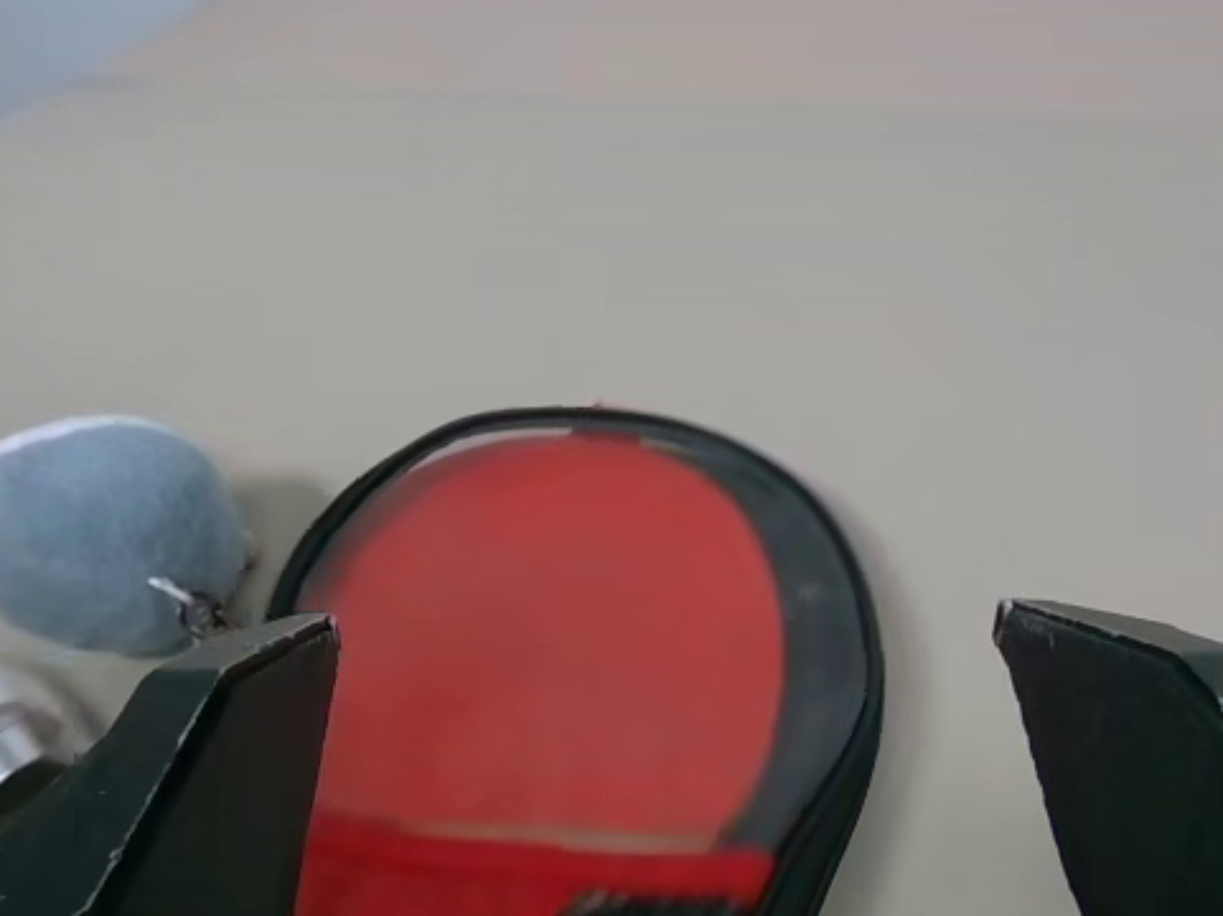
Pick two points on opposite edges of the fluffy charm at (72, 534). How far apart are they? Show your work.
Actual size ≈ 6.7 cm
Edge pixels: (50, 422), (94, 647)
Size in pixels = √((94 - 50)² + (647 - 422)²) = 229 px
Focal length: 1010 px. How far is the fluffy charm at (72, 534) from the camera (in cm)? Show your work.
Distance from the camera = focal length × actual size / size in pixels = 1010 × 6.7 / 229 = 29.6 cm
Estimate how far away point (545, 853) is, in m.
0.23
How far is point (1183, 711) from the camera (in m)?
0.07
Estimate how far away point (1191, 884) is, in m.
0.07
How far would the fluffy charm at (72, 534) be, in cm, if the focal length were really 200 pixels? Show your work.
Distance from the camera = focal length × actual size / size in pixels = 200 × 6.7 / 229 = 5.9 cm
